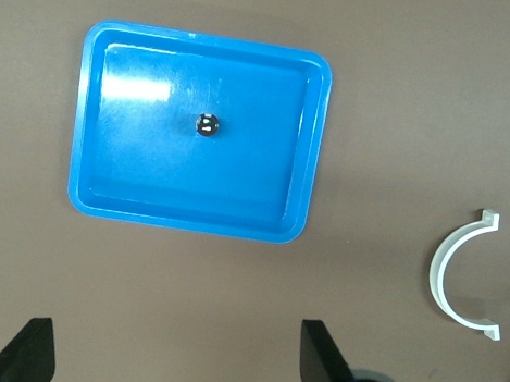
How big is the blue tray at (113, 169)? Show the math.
True span: about 33.6 cm
Opposite edges: (76, 113), (318, 152)
Span in the image = sqrt((318 - 76)^2 + (152 - 113)^2) = 245 px
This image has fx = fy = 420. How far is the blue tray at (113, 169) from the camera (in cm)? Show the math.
Depth = focal length * true span / span in the image = 420 * 33.6 / 245 = 57.6 cm
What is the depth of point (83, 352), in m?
0.643
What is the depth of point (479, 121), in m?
0.606
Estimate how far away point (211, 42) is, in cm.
55.2
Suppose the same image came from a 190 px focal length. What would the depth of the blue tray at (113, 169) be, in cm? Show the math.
Depth = focal length * true span / span in the image = 190 * 33.6 / 245 = 26.1 cm
